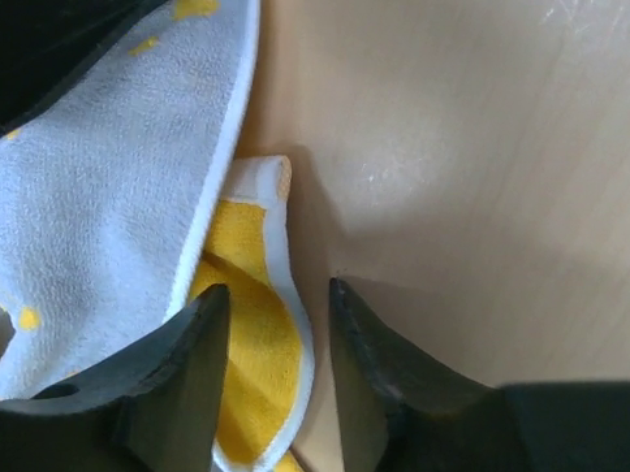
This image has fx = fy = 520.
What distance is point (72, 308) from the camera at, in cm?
15.4 centimetres

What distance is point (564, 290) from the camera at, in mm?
115 millimetres

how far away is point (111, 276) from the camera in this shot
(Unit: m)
0.148 metres

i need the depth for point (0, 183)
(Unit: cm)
14.5 centimetres

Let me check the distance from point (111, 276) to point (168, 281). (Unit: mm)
21 millimetres

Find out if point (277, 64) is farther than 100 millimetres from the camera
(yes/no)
yes

